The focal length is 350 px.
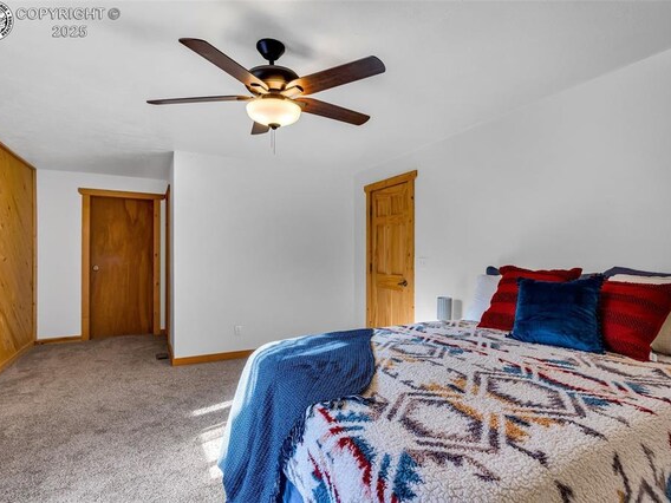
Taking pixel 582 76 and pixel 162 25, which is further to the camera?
pixel 582 76

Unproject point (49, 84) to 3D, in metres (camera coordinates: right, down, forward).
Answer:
(-1.85, -1.09, 2.38)

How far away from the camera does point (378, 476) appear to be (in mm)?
799

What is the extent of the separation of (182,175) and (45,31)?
6.93ft

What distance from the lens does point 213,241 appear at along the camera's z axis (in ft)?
13.4

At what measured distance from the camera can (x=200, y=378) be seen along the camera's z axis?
3.42 metres

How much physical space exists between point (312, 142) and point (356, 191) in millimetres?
1433

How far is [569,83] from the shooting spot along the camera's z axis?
2.29 meters

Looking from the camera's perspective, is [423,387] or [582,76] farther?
[582,76]

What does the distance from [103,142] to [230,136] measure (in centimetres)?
131

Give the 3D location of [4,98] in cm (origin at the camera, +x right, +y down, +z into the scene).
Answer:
(-235, -109, 262)

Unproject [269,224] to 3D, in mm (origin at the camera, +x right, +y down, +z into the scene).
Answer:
(-802, -329, 4412)

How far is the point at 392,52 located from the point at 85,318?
522cm

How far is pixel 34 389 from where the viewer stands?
3.19 metres

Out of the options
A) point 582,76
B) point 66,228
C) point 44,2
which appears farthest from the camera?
point 66,228

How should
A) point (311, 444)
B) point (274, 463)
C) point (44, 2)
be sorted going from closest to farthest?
point (311, 444), point (274, 463), point (44, 2)

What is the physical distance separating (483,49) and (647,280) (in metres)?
1.50

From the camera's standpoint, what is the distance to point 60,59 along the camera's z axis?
2089mm

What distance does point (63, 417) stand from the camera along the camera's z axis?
2.63 meters

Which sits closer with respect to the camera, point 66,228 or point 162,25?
point 162,25

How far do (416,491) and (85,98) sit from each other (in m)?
3.11

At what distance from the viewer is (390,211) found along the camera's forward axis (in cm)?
425

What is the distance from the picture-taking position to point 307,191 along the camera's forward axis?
15.2ft
